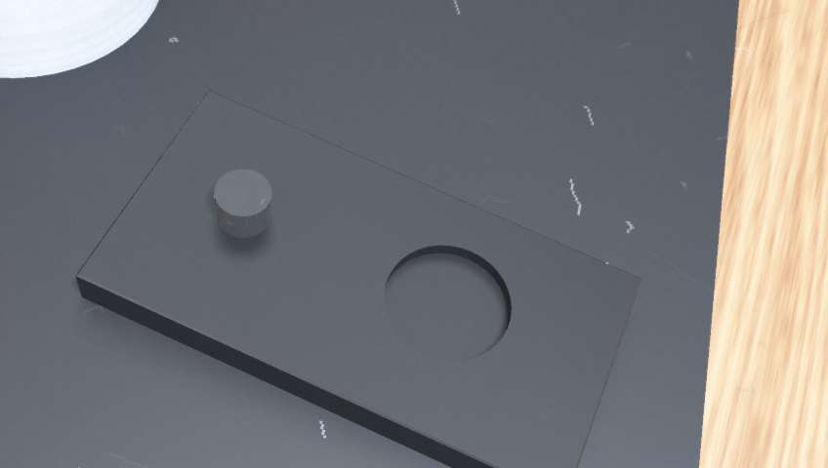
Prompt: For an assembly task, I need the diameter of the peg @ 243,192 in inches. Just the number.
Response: 0.6

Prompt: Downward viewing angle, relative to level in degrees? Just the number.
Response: 58

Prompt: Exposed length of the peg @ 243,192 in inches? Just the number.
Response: 0.4

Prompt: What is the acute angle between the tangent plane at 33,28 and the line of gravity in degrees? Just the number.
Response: 3

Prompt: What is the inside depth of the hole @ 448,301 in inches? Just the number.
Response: 0.2

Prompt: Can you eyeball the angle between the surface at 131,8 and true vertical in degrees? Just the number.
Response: 3

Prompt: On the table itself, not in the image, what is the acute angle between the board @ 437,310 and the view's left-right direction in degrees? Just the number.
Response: 23

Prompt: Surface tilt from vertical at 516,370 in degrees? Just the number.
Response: 90

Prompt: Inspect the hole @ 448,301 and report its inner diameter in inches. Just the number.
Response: 1.4

